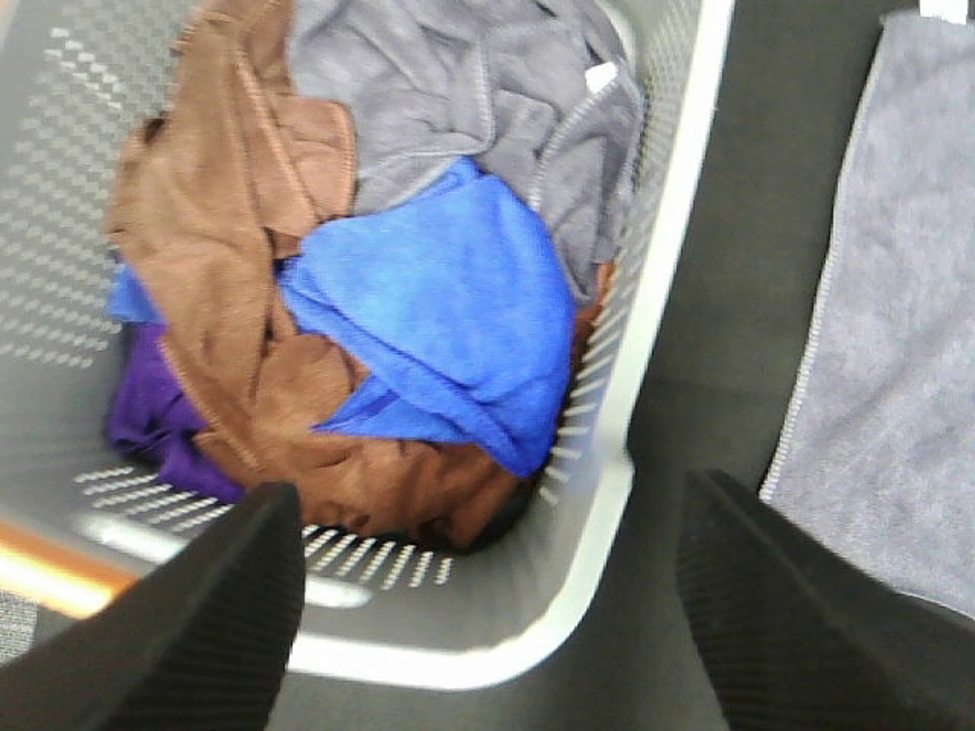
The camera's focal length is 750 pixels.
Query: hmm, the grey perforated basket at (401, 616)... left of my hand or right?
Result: Easy: left.
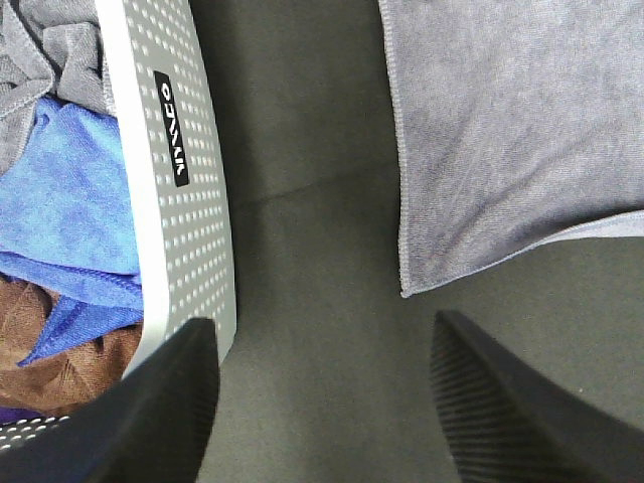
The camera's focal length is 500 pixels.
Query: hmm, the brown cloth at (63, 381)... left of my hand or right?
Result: Easy: left.
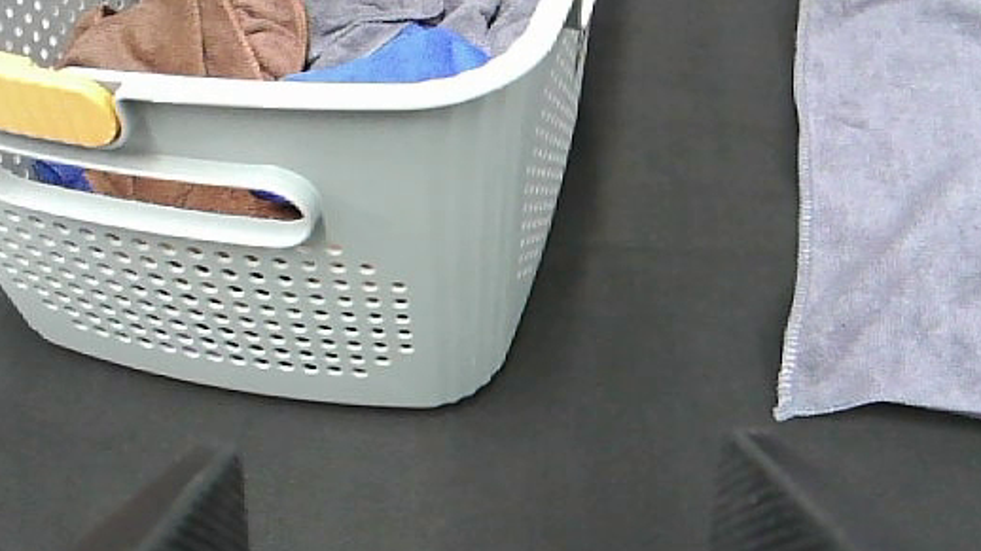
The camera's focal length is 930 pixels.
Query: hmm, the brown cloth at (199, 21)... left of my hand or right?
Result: Easy: left.
